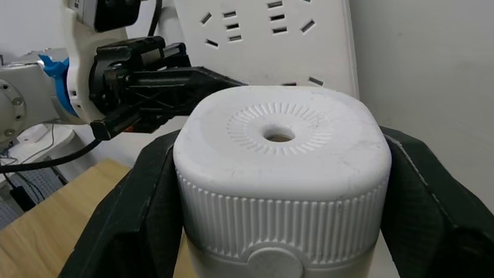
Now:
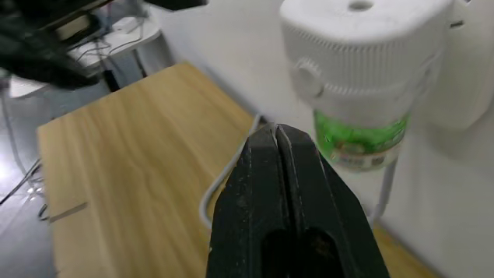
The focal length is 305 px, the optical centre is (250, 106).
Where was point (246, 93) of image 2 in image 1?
hidden
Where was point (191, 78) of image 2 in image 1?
[116, 174]
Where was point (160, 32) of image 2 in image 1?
[74, 133]
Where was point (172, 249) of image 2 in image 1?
out of view
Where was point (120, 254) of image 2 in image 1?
out of view
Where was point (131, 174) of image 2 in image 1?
out of view
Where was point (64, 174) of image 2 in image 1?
out of view
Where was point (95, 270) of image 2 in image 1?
out of view
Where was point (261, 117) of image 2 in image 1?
hidden
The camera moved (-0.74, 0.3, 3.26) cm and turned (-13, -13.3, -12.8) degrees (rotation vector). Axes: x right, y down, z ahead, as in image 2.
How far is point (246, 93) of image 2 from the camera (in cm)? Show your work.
In image 1: hidden, so can't triangulate
Estimated depth ≈ 48.7 cm
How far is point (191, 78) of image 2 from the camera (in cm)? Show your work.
In image 1: (116, 174)
Lens distortion: small
With the camera's turn undone = (116, 174) rotated by (13, 13.3, 12.8) degrees = (192, 81)
Disparity in y = 81 − 78 = 3 px, too small to triangulate
Estimated depth ≈ 59.3 cm
